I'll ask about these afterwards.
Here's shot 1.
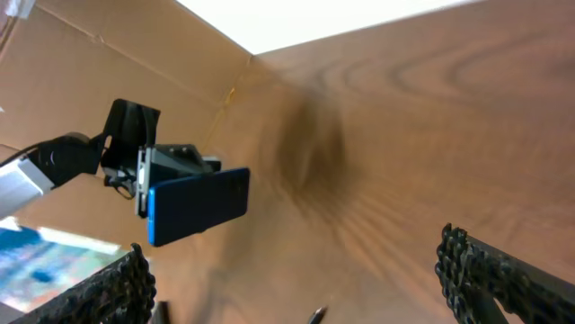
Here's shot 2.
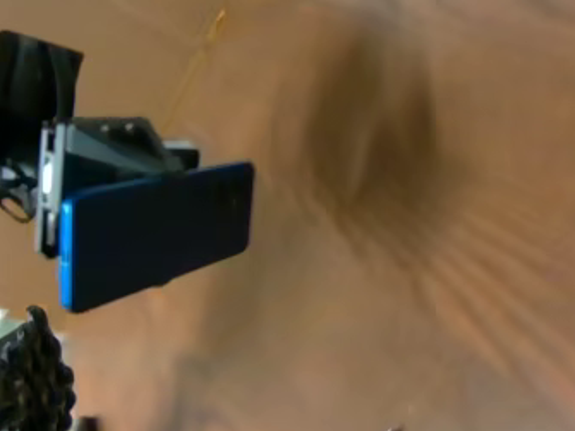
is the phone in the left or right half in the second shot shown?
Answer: left
